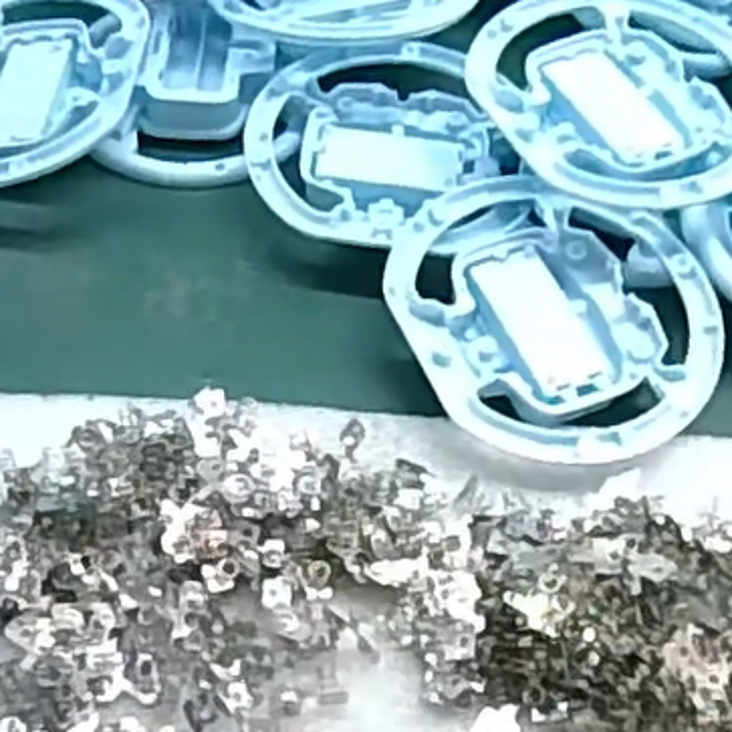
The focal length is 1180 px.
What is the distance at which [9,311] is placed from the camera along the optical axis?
39.3 centimetres

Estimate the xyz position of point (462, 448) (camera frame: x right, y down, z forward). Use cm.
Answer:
(2.9, 2.5, 36.7)

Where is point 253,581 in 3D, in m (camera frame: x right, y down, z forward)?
(-0.031, 0.060, 0.325)

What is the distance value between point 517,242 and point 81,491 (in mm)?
170

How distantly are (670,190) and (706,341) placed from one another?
51 millimetres

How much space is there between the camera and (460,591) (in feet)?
1.078

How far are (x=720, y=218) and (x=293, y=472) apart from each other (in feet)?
0.587

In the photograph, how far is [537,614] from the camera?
0.325 m

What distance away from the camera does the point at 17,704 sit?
300 millimetres

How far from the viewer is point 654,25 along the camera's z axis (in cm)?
44.4

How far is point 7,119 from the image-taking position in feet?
1.391

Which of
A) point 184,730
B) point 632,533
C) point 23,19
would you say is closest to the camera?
point 184,730

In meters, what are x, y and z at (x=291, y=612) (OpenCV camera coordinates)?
(-0.021, 0.067, 0.322)

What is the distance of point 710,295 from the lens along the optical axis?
15.45 inches

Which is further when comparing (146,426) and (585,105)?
(585,105)

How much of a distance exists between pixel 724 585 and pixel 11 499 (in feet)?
0.659

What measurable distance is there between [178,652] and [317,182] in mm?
179

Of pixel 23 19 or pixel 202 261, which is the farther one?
pixel 23 19

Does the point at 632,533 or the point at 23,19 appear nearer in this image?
the point at 632,533

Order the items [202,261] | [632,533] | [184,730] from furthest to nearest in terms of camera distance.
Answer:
[202,261]
[632,533]
[184,730]

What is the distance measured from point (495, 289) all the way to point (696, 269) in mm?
67

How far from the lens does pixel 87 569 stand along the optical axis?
31.7cm

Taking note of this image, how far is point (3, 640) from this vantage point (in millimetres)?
308
